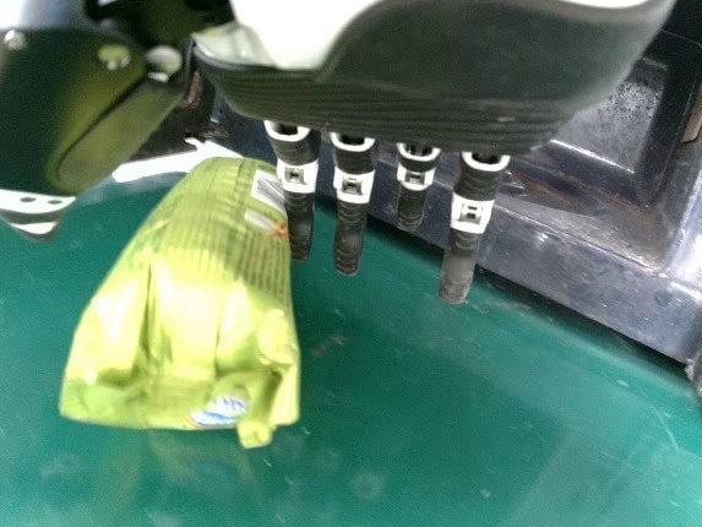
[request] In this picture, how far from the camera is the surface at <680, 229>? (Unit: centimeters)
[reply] 17.9 centimeters
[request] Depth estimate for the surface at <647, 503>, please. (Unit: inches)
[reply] 4.7 inches
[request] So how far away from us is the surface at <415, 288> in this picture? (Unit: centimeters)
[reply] 23.2 centimeters
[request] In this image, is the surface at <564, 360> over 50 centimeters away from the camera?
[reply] no
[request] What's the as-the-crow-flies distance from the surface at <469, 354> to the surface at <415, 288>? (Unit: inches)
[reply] 2.2 inches
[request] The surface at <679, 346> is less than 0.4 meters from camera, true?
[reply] yes
